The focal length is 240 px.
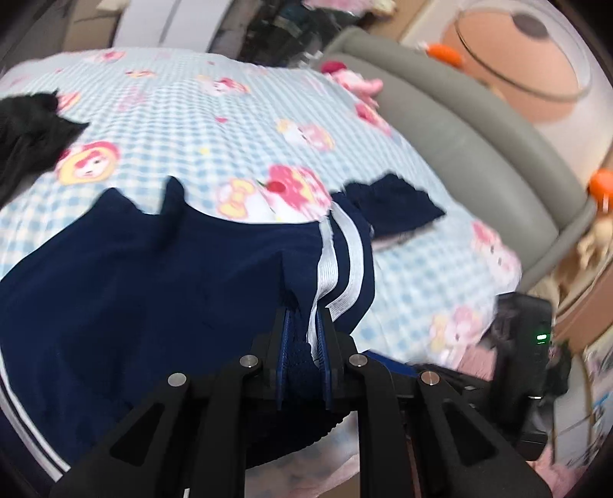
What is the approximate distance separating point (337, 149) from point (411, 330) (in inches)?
17.98

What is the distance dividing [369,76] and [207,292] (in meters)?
1.20

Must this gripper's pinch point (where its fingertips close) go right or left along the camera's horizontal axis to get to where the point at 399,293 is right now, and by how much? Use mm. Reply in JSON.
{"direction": "right", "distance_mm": 136}

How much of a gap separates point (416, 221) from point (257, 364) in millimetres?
376

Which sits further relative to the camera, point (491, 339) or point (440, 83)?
point (440, 83)

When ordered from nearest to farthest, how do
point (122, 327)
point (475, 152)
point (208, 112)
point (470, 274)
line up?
point (122, 327)
point (470, 274)
point (208, 112)
point (475, 152)

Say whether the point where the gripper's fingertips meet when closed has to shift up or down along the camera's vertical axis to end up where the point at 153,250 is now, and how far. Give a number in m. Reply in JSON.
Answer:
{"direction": "up", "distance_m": 0.037}

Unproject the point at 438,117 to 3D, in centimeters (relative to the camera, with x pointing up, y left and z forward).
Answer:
(53.3, -53.3, 69.3)

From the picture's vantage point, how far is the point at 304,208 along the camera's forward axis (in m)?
0.34

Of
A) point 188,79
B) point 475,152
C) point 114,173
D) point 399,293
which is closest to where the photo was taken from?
point 114,173

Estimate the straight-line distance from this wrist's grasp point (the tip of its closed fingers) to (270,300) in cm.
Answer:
3.4

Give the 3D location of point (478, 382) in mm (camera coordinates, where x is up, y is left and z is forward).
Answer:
(-111, -154, 138)

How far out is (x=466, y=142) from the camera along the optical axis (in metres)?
0.63

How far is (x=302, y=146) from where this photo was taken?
0.51 m

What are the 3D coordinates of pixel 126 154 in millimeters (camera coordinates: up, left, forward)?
(143, 249, 247)

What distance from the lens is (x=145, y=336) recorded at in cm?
12.4

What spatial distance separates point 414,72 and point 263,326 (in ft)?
3.86

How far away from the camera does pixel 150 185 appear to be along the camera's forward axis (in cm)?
23.5

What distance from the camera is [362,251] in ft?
0.68

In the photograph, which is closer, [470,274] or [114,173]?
[114,173]

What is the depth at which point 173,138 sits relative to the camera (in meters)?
0.32

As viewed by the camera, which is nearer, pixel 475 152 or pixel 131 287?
pixel 131 287

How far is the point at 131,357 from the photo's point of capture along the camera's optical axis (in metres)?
0.11

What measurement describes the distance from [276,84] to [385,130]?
17.54 inches

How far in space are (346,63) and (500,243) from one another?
1145mm

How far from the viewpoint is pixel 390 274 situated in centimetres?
32.7

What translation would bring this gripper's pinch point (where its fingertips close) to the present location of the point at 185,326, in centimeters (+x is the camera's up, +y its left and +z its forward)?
(-1.3, 7.5, 0.6)
